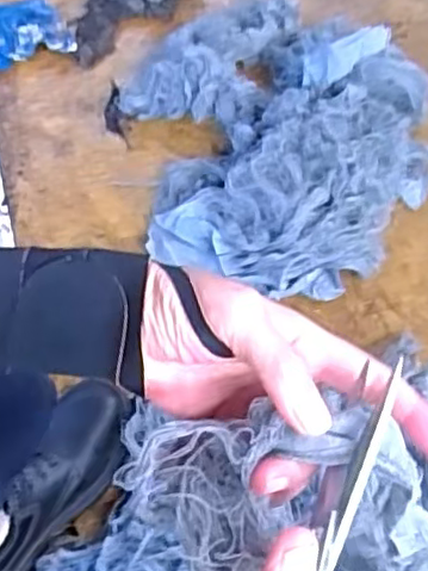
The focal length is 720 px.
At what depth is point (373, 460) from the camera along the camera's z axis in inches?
11.37

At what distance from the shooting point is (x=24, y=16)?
1.12m

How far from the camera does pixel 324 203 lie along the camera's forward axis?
86.9 centimetres

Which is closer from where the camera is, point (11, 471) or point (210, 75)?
point (11, 471)

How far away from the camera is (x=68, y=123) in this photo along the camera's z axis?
3.457 ft

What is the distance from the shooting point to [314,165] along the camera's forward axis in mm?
887

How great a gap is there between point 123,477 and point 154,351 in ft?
1.54

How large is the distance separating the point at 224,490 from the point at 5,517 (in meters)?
0.43

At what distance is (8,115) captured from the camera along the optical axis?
3.539 feet

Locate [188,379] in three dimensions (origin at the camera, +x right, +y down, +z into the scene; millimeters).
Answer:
(-12, 44, 344)

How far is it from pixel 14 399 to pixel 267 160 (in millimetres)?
435

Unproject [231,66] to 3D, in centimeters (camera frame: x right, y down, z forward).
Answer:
(2.5, -30.8, 99.8)

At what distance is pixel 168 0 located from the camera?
1133 mm

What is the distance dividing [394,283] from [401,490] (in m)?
0.61

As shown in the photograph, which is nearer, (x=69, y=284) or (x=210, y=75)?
(x=69, y=284)

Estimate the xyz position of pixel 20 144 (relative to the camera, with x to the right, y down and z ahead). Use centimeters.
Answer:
(-27.9, -20.5, 104.7)

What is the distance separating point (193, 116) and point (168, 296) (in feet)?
2.44

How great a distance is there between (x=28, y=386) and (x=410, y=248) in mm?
513

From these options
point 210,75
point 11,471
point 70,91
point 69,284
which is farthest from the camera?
point 70,91

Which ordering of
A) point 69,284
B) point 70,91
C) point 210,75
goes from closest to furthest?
point 69,284, point 210,75, point 70,91

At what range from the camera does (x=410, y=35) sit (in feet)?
3.56

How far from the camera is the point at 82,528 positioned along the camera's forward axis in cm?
75.6
